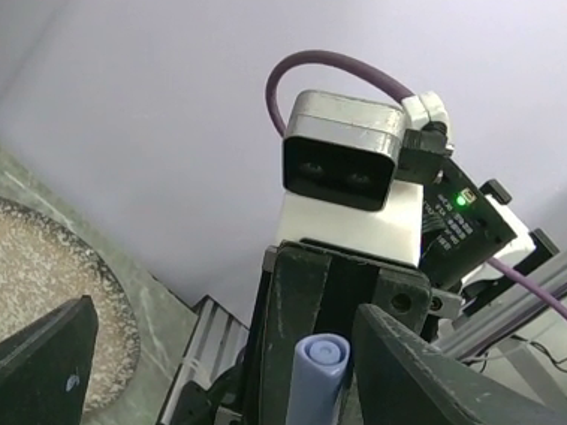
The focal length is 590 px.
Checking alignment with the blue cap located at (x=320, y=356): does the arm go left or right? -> right
